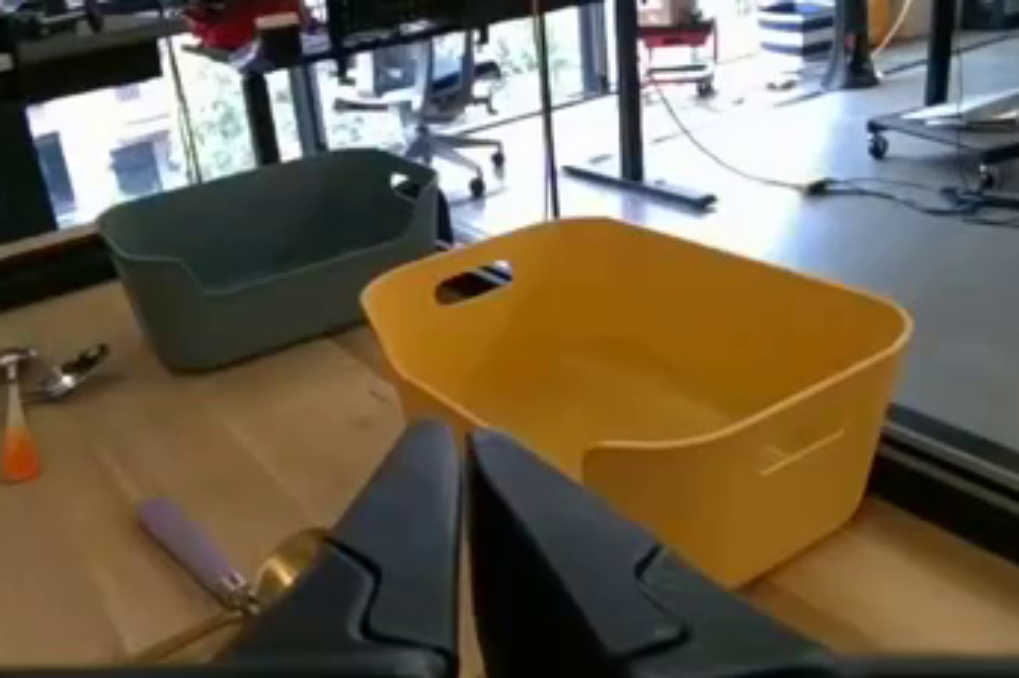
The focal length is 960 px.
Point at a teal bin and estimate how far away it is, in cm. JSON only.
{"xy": [256, 250], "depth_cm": 68.7}
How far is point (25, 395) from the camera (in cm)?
57.0
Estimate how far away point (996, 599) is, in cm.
31.6
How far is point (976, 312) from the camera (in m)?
2.305
